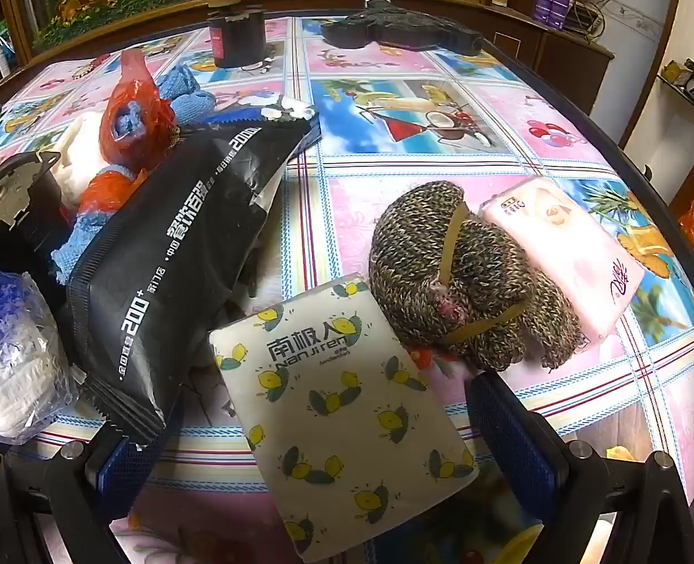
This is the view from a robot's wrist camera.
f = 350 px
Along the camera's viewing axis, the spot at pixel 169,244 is 3.8 inches out.
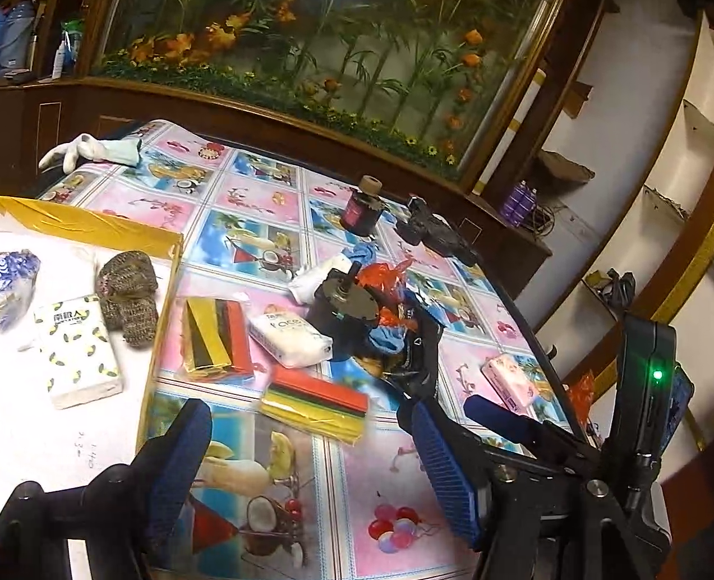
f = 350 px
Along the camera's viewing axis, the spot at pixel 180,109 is 42.6 inches out.
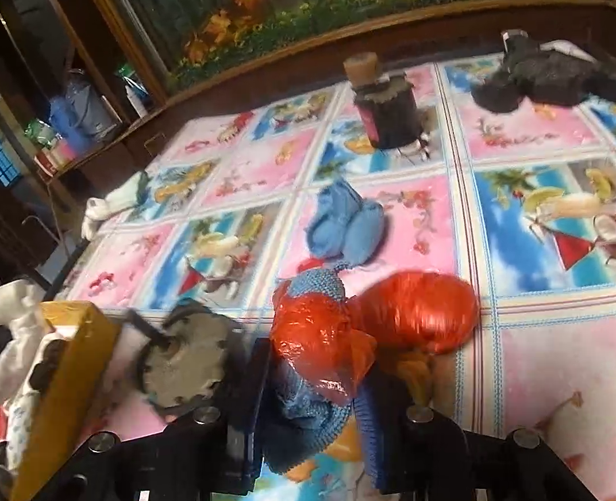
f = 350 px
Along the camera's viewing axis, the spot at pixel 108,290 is 12.8 inches out.
